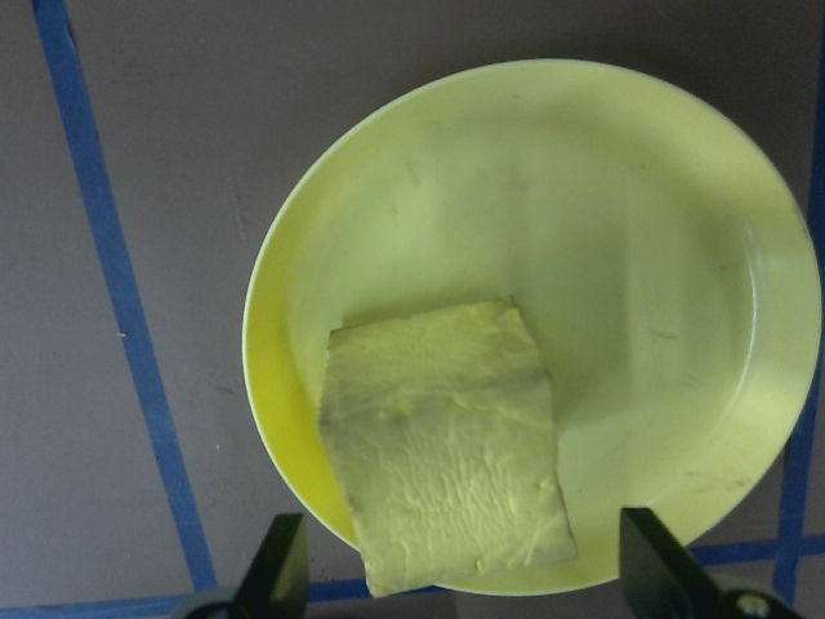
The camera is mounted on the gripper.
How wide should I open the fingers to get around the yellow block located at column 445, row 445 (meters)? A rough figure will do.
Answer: approximately 0.06 m
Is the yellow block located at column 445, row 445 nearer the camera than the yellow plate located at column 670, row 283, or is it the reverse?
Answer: the yellow block
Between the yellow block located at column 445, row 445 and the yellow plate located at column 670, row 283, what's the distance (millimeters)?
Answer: approximately 100 mm
